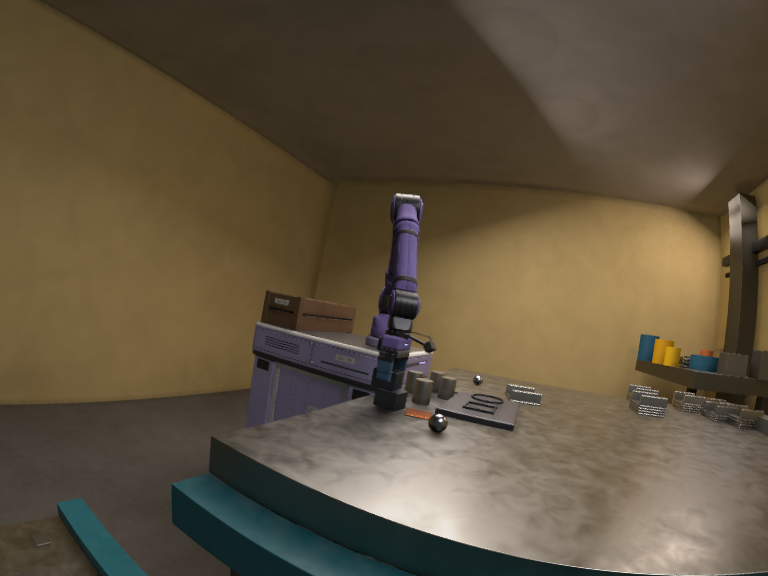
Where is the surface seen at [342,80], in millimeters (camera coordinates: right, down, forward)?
(-287, -1433, 2280)

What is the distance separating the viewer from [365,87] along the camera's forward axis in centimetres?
233.5

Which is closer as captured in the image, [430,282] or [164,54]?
[164,54]

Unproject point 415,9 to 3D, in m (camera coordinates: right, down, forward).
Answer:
(0.158, -1.401, 1.499)

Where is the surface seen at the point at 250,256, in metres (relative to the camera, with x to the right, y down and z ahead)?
(-1.341, -0.316, 3.560)

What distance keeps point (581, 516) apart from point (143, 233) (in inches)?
118.99

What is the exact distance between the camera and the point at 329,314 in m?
1.790

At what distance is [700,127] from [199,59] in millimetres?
3461

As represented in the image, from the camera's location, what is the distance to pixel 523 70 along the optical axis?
1.798 m

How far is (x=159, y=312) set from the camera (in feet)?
8.700

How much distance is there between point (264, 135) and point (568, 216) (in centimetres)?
314.5

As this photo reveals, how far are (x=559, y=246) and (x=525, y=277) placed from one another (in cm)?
46.6

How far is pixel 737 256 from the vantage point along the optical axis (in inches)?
78.77

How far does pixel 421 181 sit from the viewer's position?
158.68 inches

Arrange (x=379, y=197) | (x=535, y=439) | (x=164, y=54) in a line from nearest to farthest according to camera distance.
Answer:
(x=535, y=439) < (x=164, y=54) < (x=379, y=197)

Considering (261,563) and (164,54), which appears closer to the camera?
(261,563)

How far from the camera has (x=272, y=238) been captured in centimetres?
382.0

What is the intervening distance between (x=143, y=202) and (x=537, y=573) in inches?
119.65

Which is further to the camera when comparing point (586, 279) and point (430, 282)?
point (430, 282)

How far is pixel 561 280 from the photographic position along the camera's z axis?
10.855 feet

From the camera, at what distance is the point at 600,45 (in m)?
1.384

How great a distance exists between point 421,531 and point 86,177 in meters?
2.779

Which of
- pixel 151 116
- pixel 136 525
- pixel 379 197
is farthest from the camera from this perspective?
pixel 379 197
